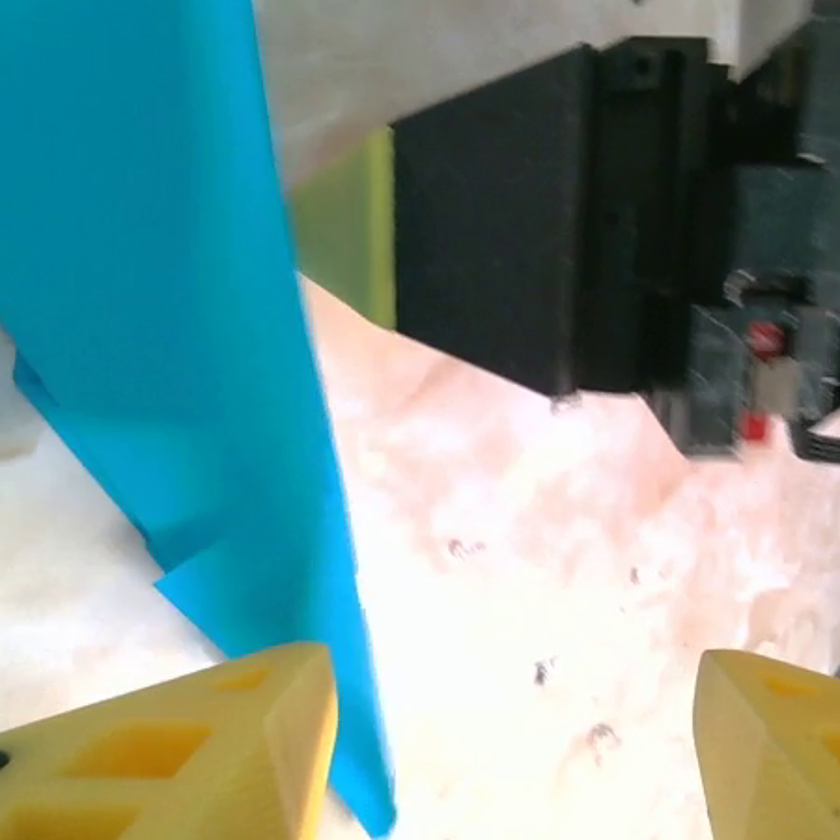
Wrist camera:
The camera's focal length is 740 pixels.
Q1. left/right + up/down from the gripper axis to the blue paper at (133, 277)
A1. 6.8cm left and 3.7cm up

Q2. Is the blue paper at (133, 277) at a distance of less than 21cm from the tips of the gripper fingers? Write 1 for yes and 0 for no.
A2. 1

